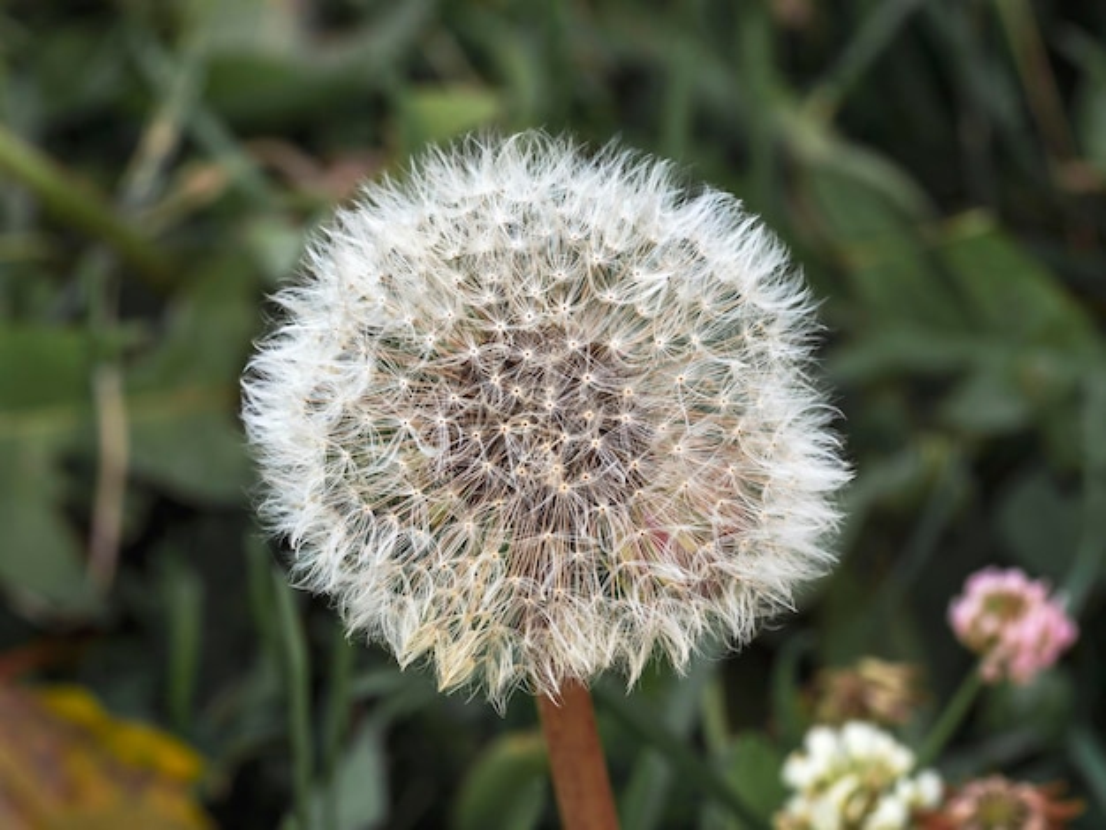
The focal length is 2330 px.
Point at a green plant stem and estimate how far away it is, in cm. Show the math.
Position in the image: (951, 717)
Endpoints: (919, 767), (979, 671)
Span in pixels = √((979 − 919)² + (767 − 671)²) = 113 px
True span ≈ 1.1 cm
Distance from the camera = focal length × true span ÷ span in pixels = 2330 × 1.1 ÷ 113 = 22.7 cm
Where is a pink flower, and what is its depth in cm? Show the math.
Position in the image: (1011, 624)
Endpoints: (963, 592), (1059, 656)
Span in pixels = √((1059 − 963)² + (656 − 592)²) = 115 px
True span ≈ 1.2 cm
Distance from the camera = focal length × true span ÷ span in pixels = 2330 × 1.2 ÷ 115 = 24.3 cm
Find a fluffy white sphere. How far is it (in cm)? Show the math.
Position in the image: (546, 415)
Endpoints: (255, 357), (843, 479)
Span in pixels = √((843 − 255)² + (479 − 357)²) = 601 px
True span ≈ 5.1 cm
Distance from the camera = focal length × true span ÷ span in pixels = 2330 × 5.1 ÷ 601 = 19.8 cm
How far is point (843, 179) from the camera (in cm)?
31.3
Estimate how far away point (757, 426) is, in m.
0.197
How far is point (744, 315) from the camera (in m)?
0.201
